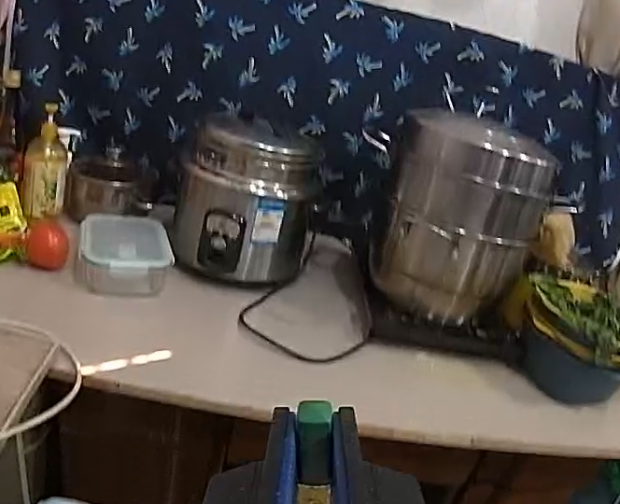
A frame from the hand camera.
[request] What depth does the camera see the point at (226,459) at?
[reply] ~86.7 centimetres
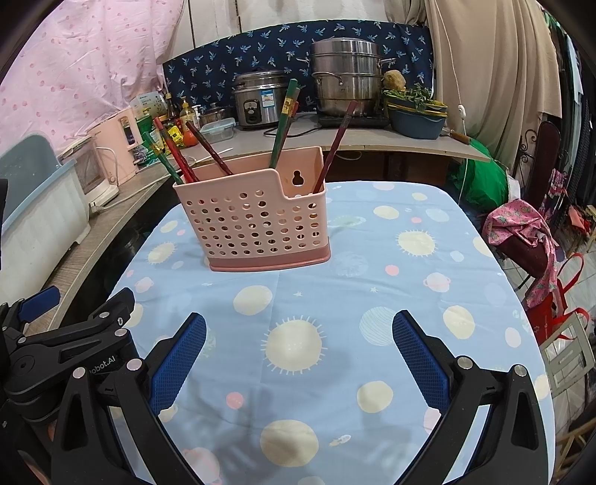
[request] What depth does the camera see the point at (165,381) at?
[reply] ~5.8 centimetres
